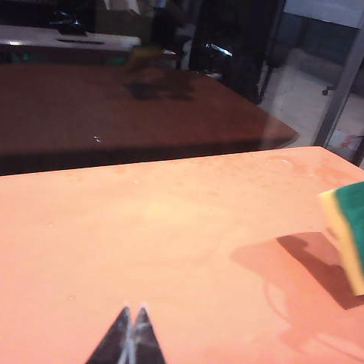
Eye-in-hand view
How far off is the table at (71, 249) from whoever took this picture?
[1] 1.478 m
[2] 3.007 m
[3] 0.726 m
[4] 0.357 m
4
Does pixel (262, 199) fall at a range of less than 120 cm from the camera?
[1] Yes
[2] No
1
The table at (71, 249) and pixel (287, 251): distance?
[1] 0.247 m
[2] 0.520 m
1
